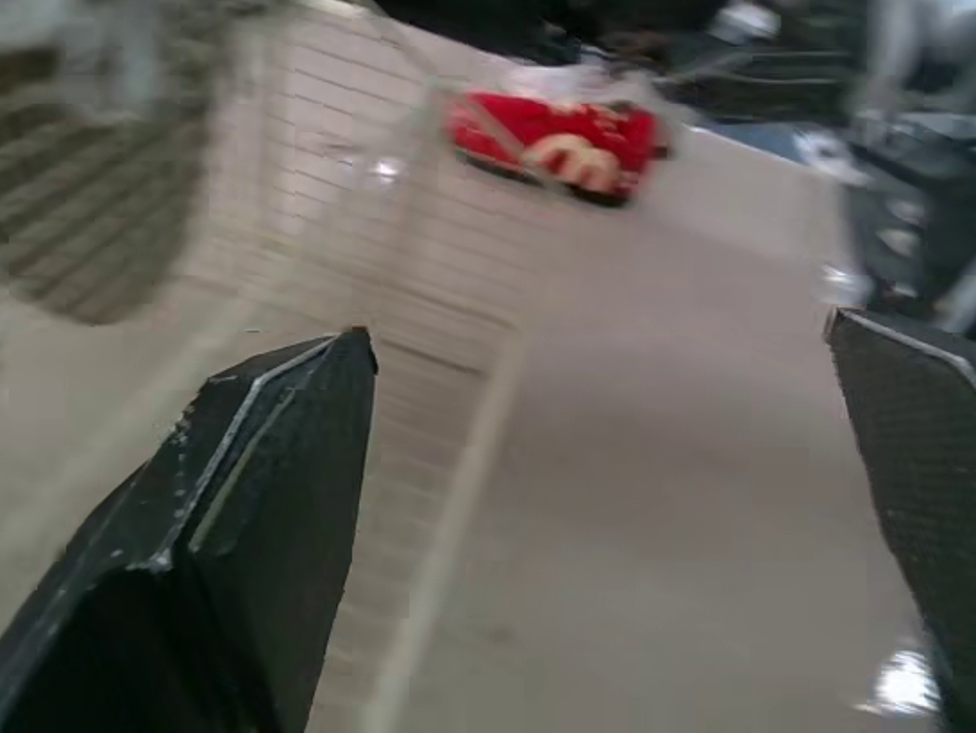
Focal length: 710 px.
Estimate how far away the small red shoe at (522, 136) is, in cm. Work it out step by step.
Real size ≈ 15.9 cm
Endpoints: (449, 122), (649, 162)
Apparent size = √((649 - 449)² + (162 - 122)²) = 204 px
Distance = focal length · real size / apparent size = 710 · 15.9 / 204 = 55.3 cm
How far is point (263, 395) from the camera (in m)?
0.071
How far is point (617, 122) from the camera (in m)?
0.538
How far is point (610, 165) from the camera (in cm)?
54.3
